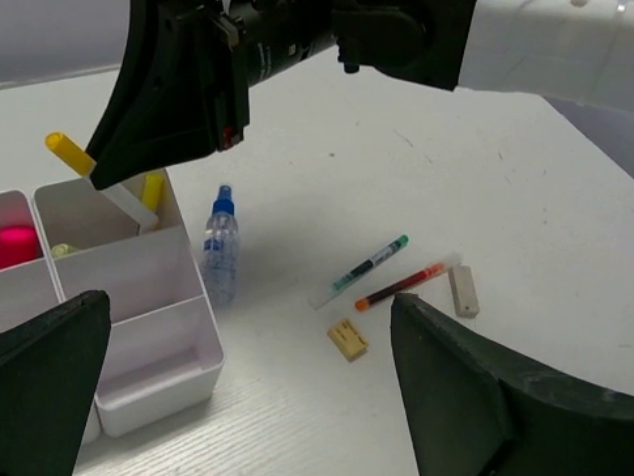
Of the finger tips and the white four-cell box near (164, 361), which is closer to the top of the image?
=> The finger tips are closer to the top edge than the white four-cell box near (164, 361).
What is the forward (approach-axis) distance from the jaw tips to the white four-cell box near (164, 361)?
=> The forward offset of the white four-cell box near (164, 361) from the gripper's fingertips along the gripper's pointing direction is 11.6 centimeters.
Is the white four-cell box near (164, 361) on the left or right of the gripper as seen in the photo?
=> To bring the tool in line with the white four-cell box near (164, 361), nudge it left.
